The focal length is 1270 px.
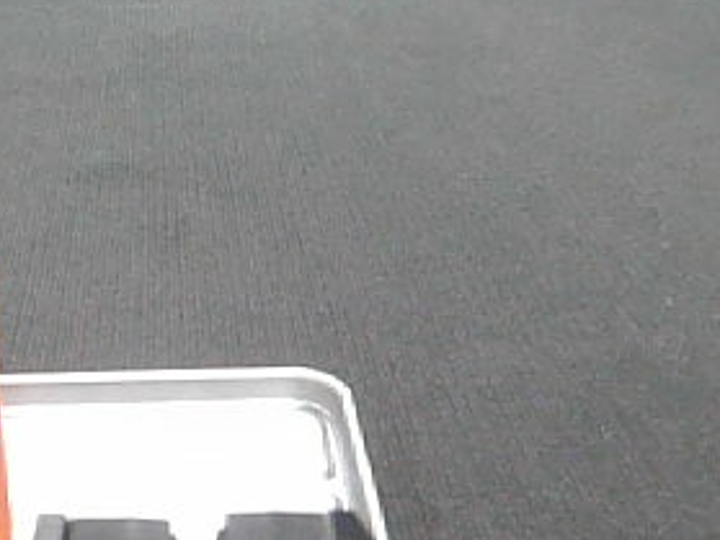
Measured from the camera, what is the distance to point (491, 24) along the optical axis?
77.7 centimetres

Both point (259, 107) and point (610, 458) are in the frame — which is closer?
point (610, 458)

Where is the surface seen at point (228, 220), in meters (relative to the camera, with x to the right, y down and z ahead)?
(-0.053, -0.020, 0.519)

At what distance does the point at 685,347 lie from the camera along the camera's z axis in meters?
0.438

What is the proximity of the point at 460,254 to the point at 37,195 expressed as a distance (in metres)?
0.182

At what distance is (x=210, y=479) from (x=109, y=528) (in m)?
0.253

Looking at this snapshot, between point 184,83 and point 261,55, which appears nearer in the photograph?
point 184,83

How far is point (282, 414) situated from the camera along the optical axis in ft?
1.280

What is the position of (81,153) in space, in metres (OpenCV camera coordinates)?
(-0.128, -0.054, 0.580)

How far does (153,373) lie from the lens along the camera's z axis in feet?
1.291

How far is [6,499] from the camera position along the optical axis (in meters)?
0.321

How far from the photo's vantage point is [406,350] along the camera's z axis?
0.430 meters

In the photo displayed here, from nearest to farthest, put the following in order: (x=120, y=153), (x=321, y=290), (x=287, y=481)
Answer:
(x=287, y=481) → (x=321, y=290) → (x=120, y=153)

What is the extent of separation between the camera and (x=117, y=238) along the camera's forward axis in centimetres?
50.0

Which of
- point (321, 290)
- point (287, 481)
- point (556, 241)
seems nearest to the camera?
point (287, 481)

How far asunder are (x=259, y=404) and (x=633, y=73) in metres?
0.377

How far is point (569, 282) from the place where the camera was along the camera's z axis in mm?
478

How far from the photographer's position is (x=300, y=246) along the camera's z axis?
1.635ft

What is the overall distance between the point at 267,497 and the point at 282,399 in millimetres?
49

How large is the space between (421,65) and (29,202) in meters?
0.261

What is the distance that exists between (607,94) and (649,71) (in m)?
0.046

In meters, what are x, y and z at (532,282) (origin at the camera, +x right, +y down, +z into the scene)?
(0.062, 0.005, 0.477)

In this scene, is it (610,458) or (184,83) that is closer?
(610,458)
